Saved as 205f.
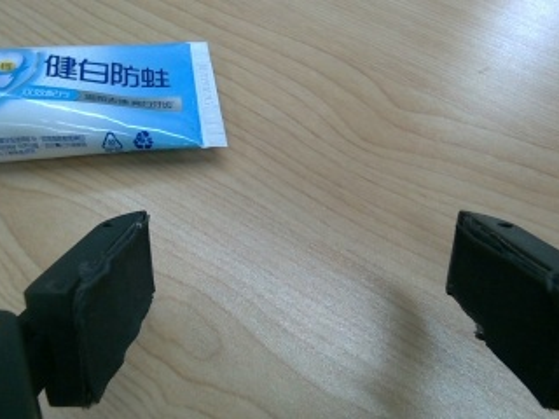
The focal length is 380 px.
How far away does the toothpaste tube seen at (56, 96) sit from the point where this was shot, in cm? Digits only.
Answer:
12.4
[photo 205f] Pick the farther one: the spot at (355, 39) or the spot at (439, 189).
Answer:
spot at (355, 39)
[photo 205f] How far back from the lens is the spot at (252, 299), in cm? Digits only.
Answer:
11.6
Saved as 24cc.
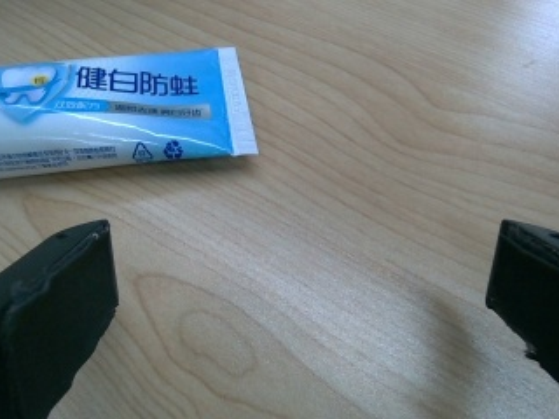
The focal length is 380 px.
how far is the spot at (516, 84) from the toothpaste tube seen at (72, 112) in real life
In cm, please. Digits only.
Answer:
17.1
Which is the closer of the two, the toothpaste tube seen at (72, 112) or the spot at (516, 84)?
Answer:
toothpaste tube seen at (72, 112)
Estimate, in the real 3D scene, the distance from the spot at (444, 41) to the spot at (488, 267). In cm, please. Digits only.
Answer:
11.0
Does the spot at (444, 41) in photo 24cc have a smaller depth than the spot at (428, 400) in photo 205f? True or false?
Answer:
false
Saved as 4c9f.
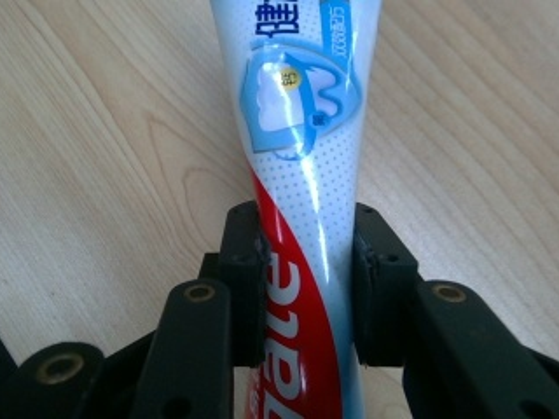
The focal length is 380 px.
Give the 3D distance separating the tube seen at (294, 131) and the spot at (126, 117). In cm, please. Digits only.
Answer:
11.2
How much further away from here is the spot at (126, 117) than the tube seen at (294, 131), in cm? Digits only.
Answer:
8.5
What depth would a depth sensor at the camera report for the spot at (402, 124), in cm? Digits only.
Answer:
16.1
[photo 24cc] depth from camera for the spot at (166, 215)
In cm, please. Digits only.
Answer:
13.0
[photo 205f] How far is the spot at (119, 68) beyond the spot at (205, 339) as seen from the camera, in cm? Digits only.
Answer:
3.1
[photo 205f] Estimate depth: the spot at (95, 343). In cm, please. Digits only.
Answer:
6.5
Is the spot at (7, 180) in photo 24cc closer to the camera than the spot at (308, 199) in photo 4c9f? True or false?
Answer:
false
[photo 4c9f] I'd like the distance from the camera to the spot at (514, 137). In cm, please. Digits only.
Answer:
16.0
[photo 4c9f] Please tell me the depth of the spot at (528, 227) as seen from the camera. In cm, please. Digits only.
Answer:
15.5
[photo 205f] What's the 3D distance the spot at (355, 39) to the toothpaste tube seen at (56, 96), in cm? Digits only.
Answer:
13.4
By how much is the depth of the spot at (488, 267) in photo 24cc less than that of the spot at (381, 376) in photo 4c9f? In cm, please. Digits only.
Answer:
2.6
